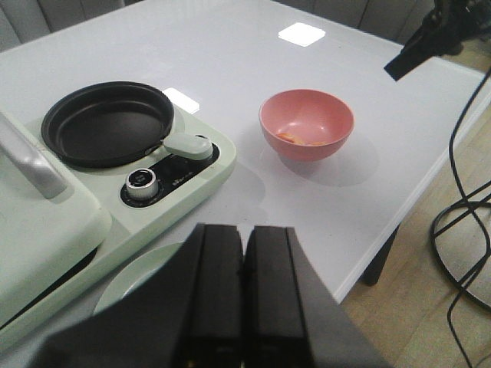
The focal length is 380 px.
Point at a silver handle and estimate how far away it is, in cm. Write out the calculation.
Pixel: (16, 146)
Opposite edges: (16, 165), (36, 147)
Size in the image = √((36 - 16)² + (165 - 147)²) = 27 px
Real size ≈ 2.3 cm
Depth = focal length · real size / size in the image = 380 · 2.3 / 27 = 32.4 cm
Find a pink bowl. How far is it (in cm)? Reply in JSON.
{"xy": [308, 124], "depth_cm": 59.0}
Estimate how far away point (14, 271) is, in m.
0.314
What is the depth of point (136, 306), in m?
0.073
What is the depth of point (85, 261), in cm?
36.6
